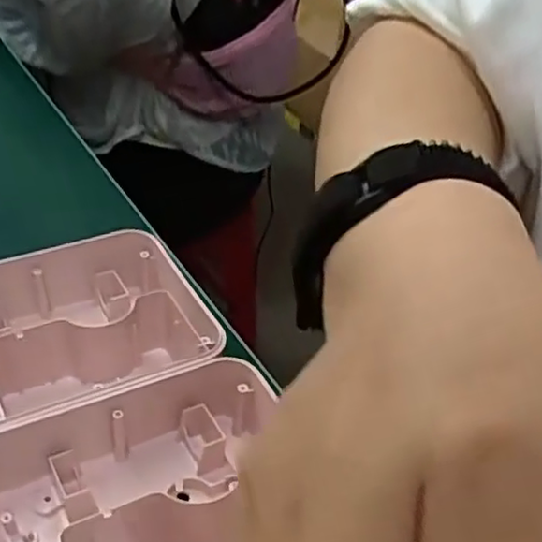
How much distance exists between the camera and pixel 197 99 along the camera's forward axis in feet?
2.386

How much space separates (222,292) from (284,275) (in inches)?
4.03

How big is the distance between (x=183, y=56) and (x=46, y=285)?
428 millimetres

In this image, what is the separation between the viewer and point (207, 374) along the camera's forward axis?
0.273 meters

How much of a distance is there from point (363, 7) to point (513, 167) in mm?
93

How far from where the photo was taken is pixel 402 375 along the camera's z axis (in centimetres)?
12.1

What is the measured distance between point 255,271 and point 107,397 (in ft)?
2.709

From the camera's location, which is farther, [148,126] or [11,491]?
[148,126]

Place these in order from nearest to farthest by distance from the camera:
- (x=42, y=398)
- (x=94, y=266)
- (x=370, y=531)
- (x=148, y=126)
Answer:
(x=370, y=531) < (x=42, y=398) < (x=94, y=266) < (x=148, y=126)

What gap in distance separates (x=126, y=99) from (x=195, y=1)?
108mm

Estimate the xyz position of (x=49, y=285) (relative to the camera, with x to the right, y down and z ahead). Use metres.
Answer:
(-0.111, 0.008, 0.322)

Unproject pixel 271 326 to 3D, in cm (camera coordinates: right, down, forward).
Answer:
(-0.5, 10.1, 114.0)

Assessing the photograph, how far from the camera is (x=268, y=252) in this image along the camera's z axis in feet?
3.490

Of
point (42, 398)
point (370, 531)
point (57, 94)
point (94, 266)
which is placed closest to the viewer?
point (370, 531)

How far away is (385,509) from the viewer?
0.101 meters

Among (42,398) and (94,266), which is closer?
(42,398)

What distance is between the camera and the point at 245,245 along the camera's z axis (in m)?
1.044

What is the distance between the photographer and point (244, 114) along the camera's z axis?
0.785m

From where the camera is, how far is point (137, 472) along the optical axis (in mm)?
265

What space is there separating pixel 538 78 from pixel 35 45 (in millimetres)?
483

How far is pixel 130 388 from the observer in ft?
0.843

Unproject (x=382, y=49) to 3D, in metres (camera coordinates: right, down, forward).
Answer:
(0.043, -0.086, 0.301)
